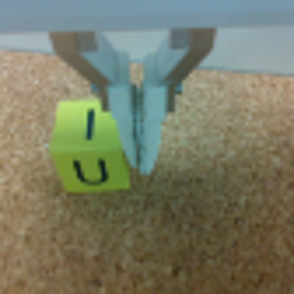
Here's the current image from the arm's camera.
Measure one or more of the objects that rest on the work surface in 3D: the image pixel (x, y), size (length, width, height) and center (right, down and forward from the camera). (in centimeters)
yellow-green letter cube: [85, 148], [3.4, 3.3, 4.0], [-2.7, 0.0, 18.9] cm

